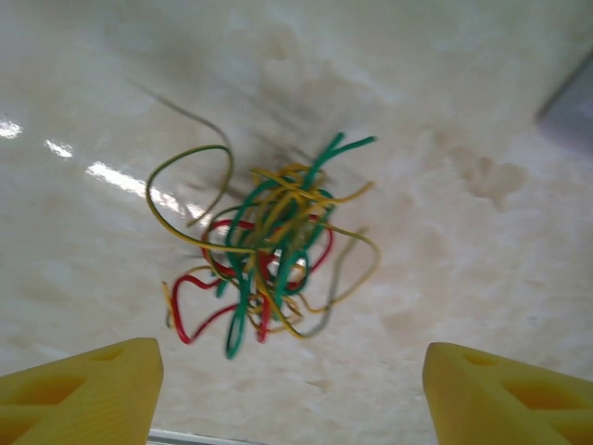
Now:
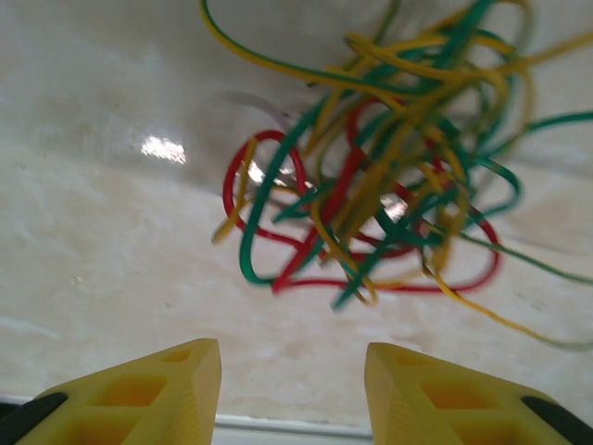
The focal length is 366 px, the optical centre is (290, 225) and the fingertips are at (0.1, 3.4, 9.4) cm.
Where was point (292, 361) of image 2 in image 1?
[237, 392]
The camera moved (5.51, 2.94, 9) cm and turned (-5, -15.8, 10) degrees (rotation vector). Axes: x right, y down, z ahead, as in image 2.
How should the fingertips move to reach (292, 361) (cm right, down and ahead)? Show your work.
In image 1: (237, 392)
Lens distortion: small
Without the rotation = (237, 392) rotated by (5, 15.8, -10) degrees = (365, 354)
Parallax in x = 365 - 292 = 73 px
Pixels from centre = 365 - 290 = 75 px
Depth = (focal length * move right - pixels from centre * move ahead) / parallax = (366 * 5.51 - 75 * 9) / 73 = (2016.66 - 675) / 73 = 1341.66 / 73 = 18.4 cm
Right of the camera = (x - centre x) * depth / focal length = (292 - 290) * 18.4 / 366 = 0.1 cm
Down from the camera = (y - centre y) * depth / focal length = (361 - 225) * 18.4 / 366 = 6.8 cm
Offset = (right, down, depth) - fingertips = (0.1, 6.8, 18.4) - (0.1, 3.4, 9.4) = (0.0, 3.4, 9.0) cm
Would closing now pinch that exact spot? no
